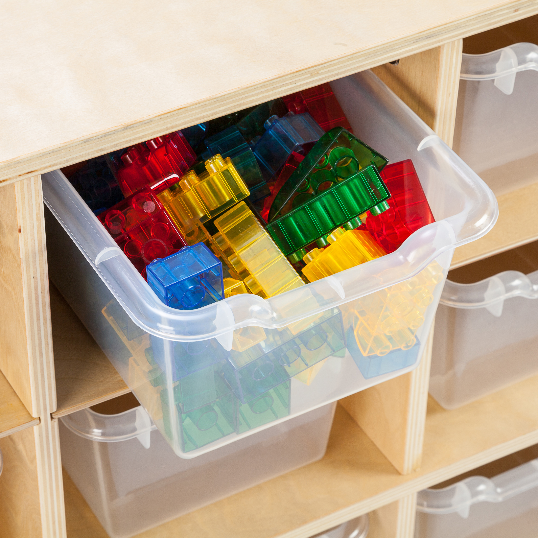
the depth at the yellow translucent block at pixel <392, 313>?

The yellow translucent block at pixel <392, 313> sits about 24.8 in away.

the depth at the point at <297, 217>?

The point at <297, 217> sits about 24.9 in away.

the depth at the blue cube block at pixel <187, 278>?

The blue cube block at pixel <187, 278> sits about 22.9 in away.

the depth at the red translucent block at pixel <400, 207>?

The red translucent block at pixel <400, 207> sits about 26.1 in away.

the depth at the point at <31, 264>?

The point at <31, 264> sits about 23.2 in away.

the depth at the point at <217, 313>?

The point at <217, 313> sits about 22.2 in away.

